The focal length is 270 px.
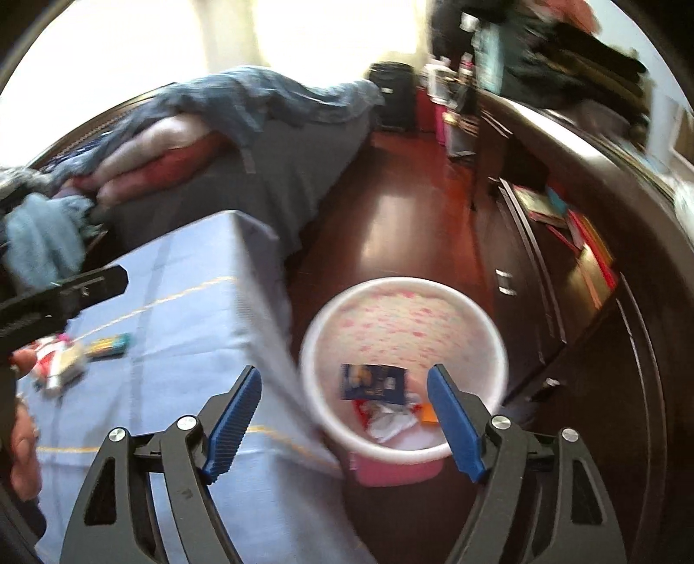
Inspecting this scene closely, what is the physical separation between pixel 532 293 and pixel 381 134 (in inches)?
91.34

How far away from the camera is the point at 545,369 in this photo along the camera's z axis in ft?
1.142

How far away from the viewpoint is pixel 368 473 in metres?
0.417

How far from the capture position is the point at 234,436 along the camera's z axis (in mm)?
76

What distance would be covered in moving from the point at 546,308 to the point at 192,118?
2.564 feet

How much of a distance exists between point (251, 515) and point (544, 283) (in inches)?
21.40

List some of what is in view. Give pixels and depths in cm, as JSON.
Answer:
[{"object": "pink bin", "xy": [403, 470], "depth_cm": 40.7}]

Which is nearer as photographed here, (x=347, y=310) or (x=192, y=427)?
(x=192, y=427)

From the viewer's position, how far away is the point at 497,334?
262mm

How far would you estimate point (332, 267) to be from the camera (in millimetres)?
1005

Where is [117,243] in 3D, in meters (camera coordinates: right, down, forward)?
(-0.811, -0.195, 0.683)

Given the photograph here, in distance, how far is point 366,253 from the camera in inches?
41.24

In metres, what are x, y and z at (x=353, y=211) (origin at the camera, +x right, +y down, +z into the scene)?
(0.051, -0.427, 1.262)

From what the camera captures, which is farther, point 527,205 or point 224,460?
point 527,205

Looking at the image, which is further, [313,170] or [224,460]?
[313,170]

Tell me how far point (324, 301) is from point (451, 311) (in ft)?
2.002

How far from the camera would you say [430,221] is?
1.170m

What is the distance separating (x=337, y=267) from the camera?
1.004 meters
